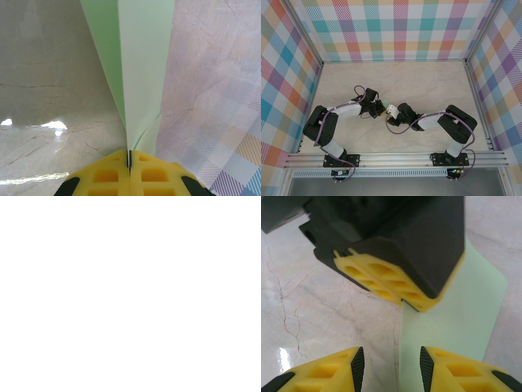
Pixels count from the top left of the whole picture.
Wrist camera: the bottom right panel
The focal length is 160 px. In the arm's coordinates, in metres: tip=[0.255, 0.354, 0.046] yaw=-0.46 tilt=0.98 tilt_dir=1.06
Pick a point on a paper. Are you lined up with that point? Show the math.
Paper: at (457, 319)
Spot straight below the gripper: (389, 362)
Gap right in the picture ≈ 0.061 m
Gap up in the picture ≈ 0.036 m
Picture right, in the arm's axes = (cos(yaw), sin(yaw)) = (cos(-0.46), sin(-0.46)) = (0.896, -0.444)
Picture up, in the arm's axes = (-sin(yaw), cos(yaw)) = (0.444, 0.896)
Move = gap right × picture right + gap up × picture up = 0.061 × (0.896, -0.444) + 0.036 × (0.444, 0.896) = (0.071, 0.005) m
New position = tip + move = (0.255, 0.354) + (0.071, 0.005) = (0.326, 0.359) m
Length of the move = √(0.071² + 0.005²) = 0.071 m
Lined up (within 0.02 m)? 0.071 ≥ 0.02, so no
